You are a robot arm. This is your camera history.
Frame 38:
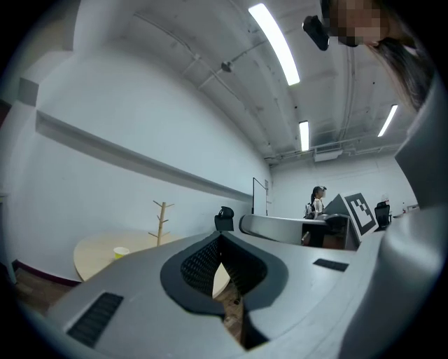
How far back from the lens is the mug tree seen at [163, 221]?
0.6 m
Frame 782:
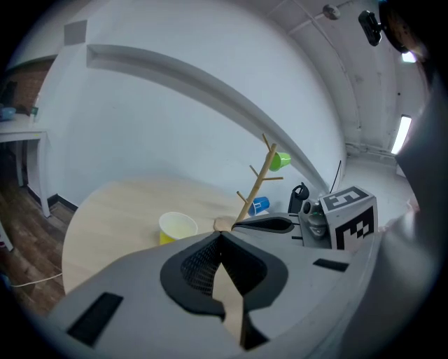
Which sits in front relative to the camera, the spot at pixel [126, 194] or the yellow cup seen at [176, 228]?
the yellow cup seen at [176, 228]
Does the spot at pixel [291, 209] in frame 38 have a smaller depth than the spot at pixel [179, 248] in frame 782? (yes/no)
no
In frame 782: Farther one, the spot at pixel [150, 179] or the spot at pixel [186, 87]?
the spot at pixel [186, 87]
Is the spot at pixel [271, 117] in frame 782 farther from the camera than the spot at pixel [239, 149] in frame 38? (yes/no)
no
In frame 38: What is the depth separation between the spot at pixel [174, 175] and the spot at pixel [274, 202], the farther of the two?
2.5 m
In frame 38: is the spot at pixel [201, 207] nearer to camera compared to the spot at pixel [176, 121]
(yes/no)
no
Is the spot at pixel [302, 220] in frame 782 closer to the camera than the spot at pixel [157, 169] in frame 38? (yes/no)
yes
